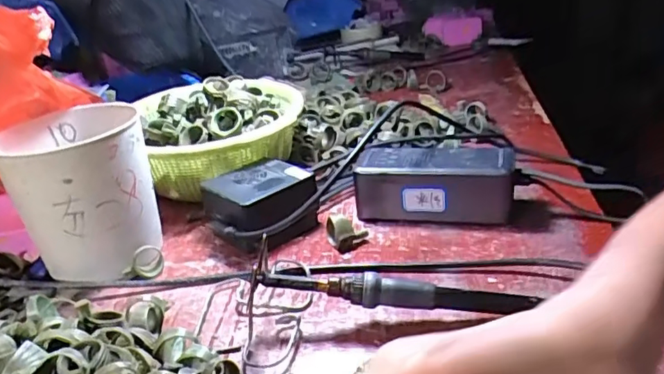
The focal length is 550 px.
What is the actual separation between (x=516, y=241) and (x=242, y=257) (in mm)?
218

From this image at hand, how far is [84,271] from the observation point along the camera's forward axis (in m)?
0.435

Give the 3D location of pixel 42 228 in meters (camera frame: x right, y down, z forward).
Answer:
(-0.221, 0.032, 0.411)

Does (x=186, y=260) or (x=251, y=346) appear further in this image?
(x=186, y=260)

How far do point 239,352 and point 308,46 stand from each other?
0.878m

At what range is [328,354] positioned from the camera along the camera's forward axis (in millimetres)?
335

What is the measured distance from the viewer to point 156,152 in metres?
0.490

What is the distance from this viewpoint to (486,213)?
1.495ft

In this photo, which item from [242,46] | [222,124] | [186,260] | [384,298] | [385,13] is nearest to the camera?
[384,298]

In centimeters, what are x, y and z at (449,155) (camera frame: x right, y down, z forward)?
(9.9, -2.7, 47.3)

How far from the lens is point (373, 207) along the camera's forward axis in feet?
1.583

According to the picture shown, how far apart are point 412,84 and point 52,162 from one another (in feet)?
1.860

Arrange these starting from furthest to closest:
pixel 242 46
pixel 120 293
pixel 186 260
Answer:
pixel 242 46 > pixel 186 260 > pixel 120 293

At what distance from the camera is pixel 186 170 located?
50.8 cm

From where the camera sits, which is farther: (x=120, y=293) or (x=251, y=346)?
(x=120, y=293)

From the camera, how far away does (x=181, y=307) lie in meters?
0.399

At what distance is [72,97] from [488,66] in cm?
66.2

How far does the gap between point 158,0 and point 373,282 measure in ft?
1.475

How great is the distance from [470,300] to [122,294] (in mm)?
259

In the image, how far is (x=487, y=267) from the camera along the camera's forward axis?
40.1 cm

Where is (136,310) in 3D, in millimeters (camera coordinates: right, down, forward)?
(-131, 83, 363)

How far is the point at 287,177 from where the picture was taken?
471 mm
